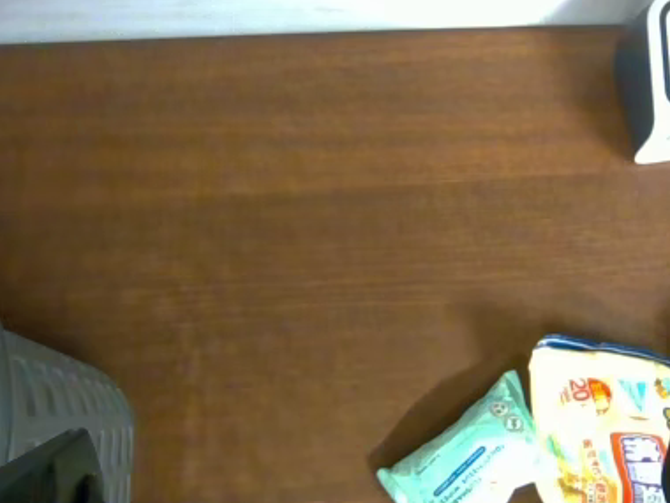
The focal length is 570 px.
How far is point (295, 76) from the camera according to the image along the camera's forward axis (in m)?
0.513

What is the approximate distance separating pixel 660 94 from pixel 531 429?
28.3 cm

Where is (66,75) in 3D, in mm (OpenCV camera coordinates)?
(-230, -152, 514)

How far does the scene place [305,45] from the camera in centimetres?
52.0

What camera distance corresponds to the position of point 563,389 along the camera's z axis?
402 mm

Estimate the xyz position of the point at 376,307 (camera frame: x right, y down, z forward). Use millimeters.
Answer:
(35, 46, 465)

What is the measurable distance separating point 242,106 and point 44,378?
0.969ft

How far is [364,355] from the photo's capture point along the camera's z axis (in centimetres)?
45.7

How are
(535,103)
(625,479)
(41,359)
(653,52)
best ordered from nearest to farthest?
(41,359) < (625,479) < (653,52) < (535,103)

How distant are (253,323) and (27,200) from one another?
21.1cm

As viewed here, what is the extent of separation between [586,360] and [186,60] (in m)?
0.416

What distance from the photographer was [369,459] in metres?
0.438

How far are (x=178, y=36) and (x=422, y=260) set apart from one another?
11.55 inches

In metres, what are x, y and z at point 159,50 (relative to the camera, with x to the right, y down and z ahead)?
(-0.153, -0.177, 0.519)

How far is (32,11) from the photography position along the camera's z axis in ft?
1.592

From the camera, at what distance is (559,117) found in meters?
0.504

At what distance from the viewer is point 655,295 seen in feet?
1.530

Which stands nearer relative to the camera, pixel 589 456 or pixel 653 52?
pixel 589 456

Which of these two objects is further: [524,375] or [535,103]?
[535,103]

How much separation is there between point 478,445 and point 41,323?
34.7cm

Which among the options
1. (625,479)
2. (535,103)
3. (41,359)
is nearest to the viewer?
(41,359)

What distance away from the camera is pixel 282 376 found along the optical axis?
1.486ft

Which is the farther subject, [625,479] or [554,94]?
[554,94]
